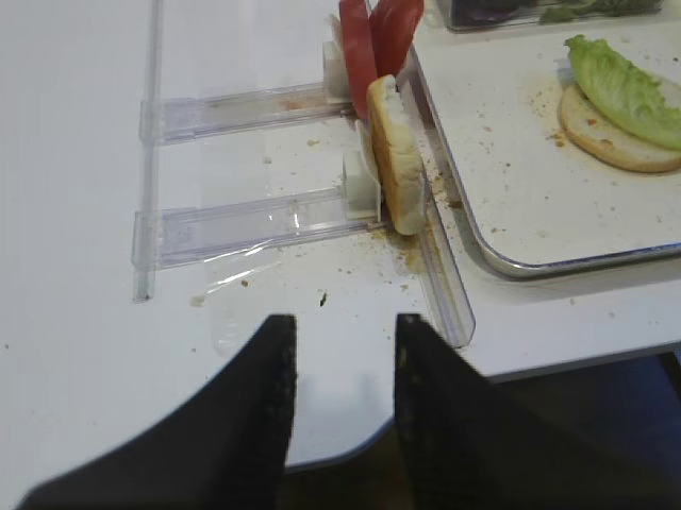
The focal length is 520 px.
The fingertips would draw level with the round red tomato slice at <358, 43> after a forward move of 0.235 m.
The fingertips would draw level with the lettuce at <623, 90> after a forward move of 0.242 m.
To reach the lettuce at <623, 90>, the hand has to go right.
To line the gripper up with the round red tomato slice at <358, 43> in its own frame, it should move 0.011 m right and 0.060 m up.
